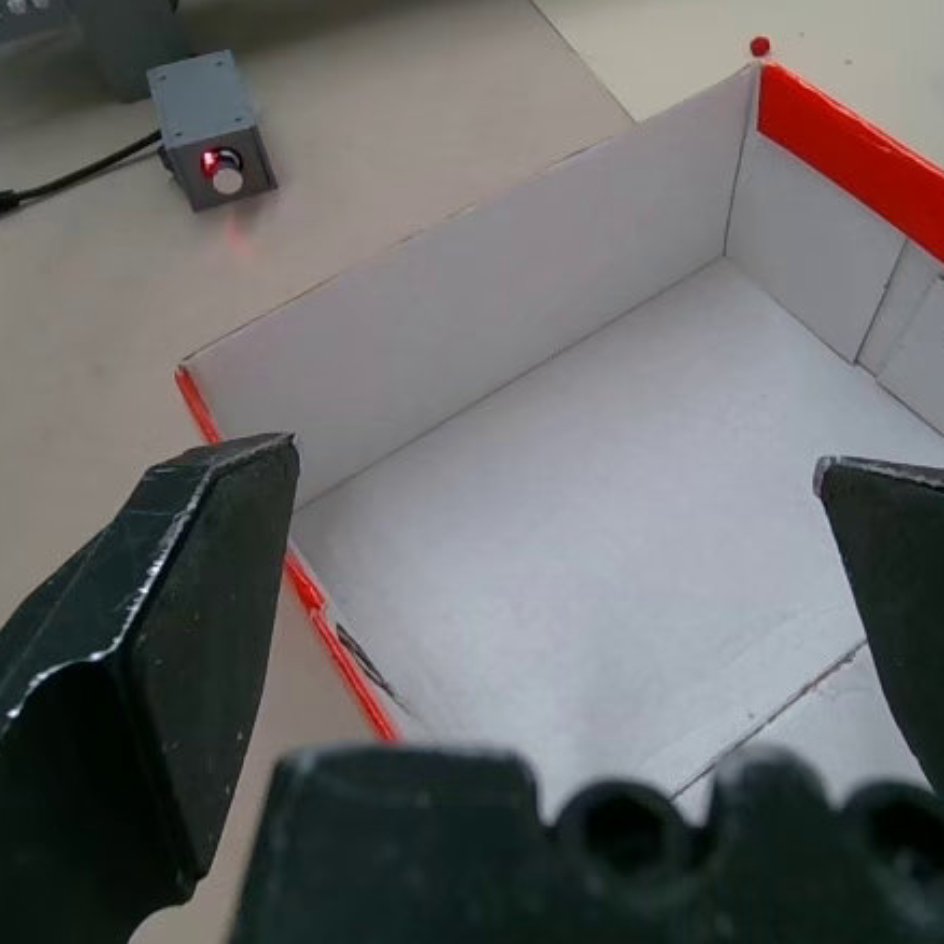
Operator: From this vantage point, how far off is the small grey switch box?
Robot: 34 centimeters
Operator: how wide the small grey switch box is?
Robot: 4 centimeters
